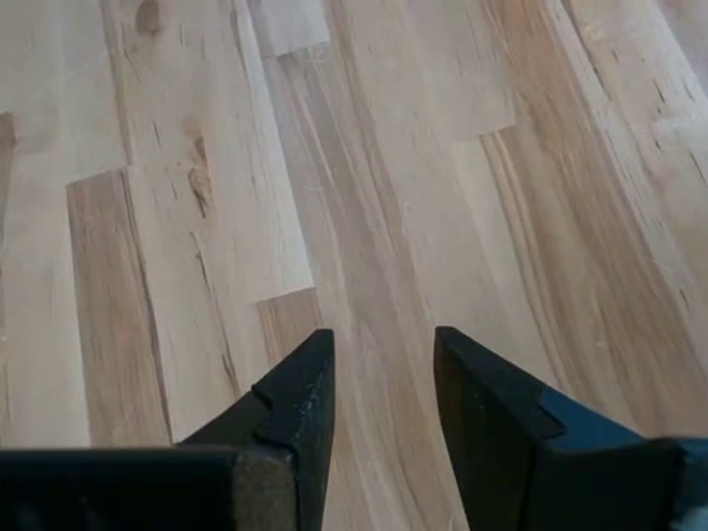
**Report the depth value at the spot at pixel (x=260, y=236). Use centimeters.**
25.8 cm

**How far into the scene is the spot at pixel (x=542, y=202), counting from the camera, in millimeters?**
247 mm

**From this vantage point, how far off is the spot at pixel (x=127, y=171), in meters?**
0.277 m

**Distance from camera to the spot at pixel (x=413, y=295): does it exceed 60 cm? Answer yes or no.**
no

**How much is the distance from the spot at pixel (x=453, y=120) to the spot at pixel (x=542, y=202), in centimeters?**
6.5 cm

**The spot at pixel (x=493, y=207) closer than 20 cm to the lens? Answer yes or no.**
no

